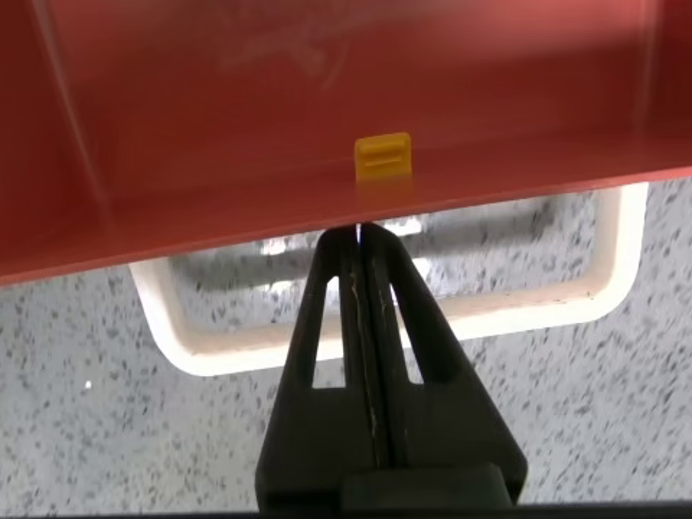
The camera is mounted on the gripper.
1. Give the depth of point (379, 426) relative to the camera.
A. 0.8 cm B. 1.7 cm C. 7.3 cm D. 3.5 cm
C. 7.3 cm
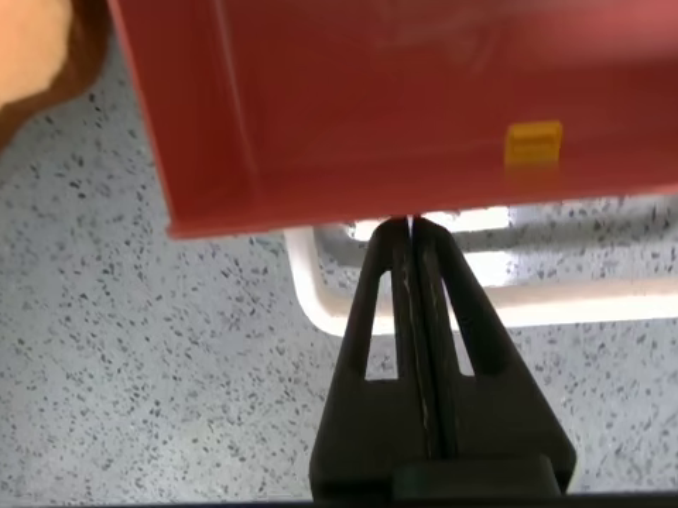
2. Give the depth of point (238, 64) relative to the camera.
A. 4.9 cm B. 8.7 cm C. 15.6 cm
C. 15.6 cm
